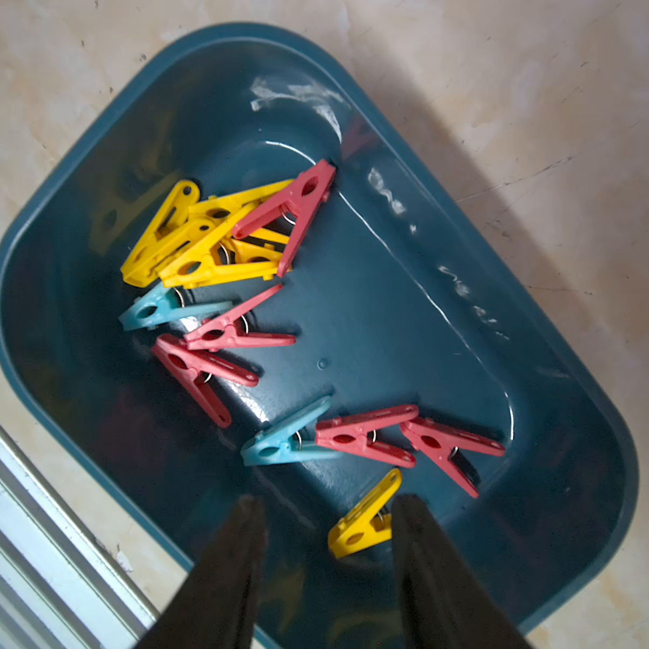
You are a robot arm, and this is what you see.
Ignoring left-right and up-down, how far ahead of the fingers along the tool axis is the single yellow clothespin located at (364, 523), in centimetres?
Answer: 7.1cm
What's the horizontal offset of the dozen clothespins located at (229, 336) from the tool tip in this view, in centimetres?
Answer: Left by 4.9cm
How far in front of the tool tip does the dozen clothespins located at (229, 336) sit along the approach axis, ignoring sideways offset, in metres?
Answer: 0.103m
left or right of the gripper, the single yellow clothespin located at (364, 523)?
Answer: Right
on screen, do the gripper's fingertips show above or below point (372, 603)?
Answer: Above
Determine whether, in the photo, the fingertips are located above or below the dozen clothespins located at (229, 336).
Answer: Below
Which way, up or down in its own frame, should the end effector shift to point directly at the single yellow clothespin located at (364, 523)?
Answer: Down
